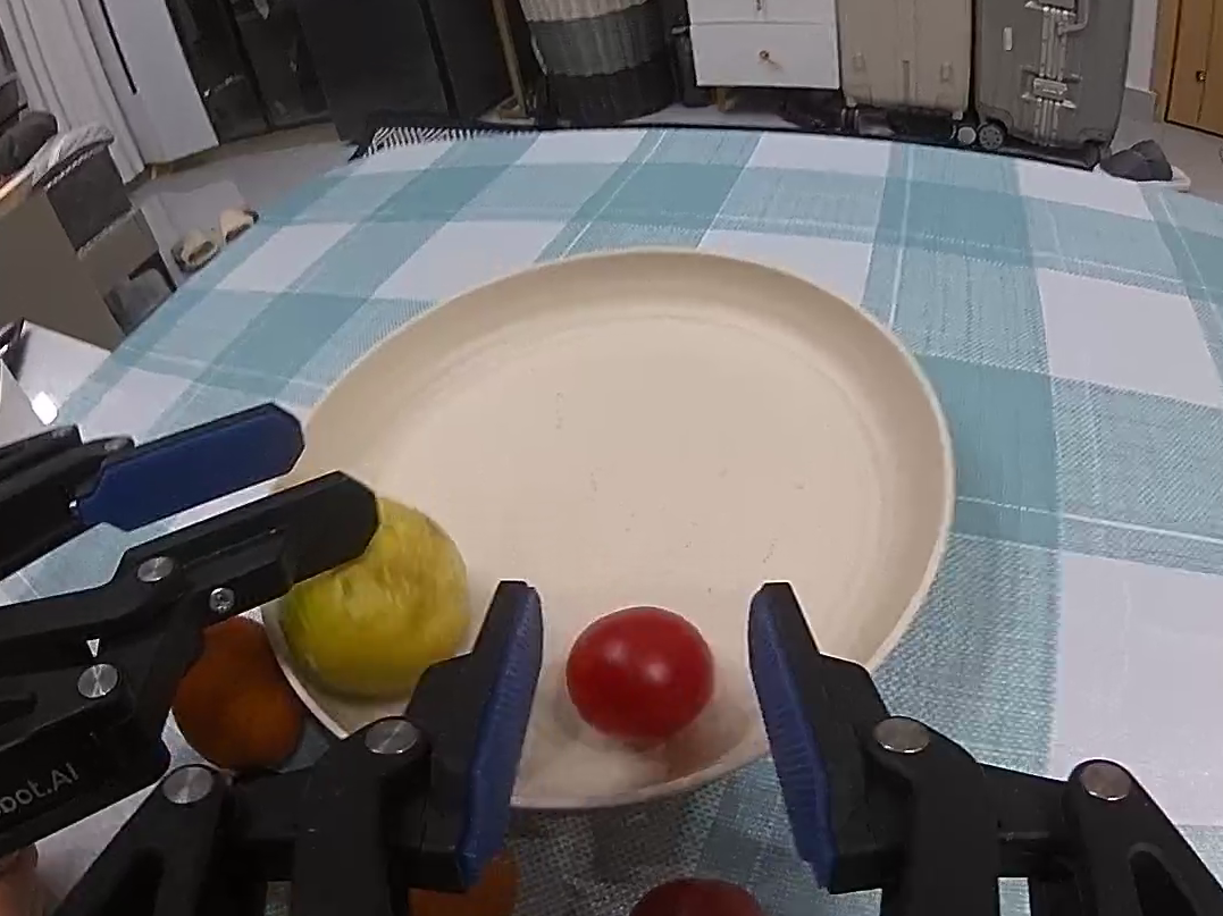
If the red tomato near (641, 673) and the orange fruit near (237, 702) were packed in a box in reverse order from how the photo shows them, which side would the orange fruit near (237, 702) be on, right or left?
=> right
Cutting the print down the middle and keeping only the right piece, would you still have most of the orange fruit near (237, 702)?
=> no
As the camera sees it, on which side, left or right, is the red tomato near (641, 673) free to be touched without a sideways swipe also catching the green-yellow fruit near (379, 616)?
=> right
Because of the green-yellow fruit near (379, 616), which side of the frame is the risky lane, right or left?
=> left
